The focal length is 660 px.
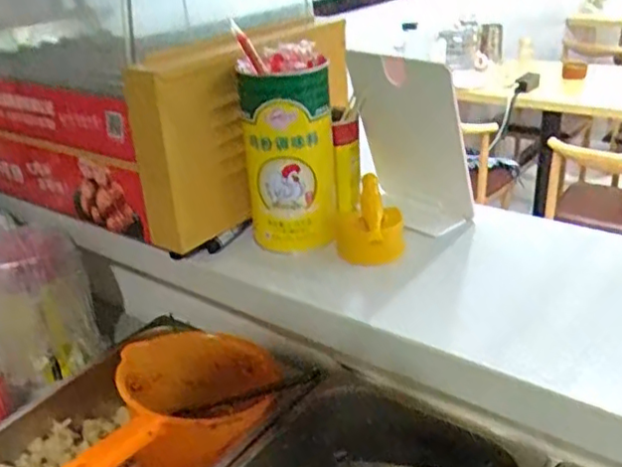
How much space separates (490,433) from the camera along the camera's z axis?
0.693 m

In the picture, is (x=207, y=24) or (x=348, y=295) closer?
(x=348, y=295)

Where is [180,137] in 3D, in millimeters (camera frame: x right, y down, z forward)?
(-144, -106, 727)

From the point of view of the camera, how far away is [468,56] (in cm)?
269.8

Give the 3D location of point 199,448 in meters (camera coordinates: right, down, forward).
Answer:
(-0.120, 0.230, 0.707)

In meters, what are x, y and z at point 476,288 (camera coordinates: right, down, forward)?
(0.206, 0.069, 0.824)

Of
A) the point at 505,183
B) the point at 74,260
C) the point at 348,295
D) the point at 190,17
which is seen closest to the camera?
the point at 348,295

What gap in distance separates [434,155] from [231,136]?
241mm

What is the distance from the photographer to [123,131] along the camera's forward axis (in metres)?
0.755

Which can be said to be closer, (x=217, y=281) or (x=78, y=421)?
(x=217, y=281)

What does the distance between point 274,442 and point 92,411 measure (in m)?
0.251

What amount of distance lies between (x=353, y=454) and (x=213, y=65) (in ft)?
1.585

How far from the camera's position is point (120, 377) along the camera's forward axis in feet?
2.445

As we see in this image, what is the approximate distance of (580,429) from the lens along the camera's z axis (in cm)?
52.6

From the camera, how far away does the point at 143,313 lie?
110.8 centimetres

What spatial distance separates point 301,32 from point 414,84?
0.570 feet

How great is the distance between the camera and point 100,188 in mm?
787

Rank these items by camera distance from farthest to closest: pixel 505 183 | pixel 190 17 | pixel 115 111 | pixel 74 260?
pixel 505 183 > pixel 190 17 > pixel 74 260 > pixel 115 111

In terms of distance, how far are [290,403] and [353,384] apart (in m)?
0.084

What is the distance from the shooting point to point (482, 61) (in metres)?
2.738

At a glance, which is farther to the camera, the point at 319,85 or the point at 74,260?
the point at 74,260

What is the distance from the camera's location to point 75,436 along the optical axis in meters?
0.787

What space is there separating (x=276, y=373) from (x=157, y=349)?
157mm
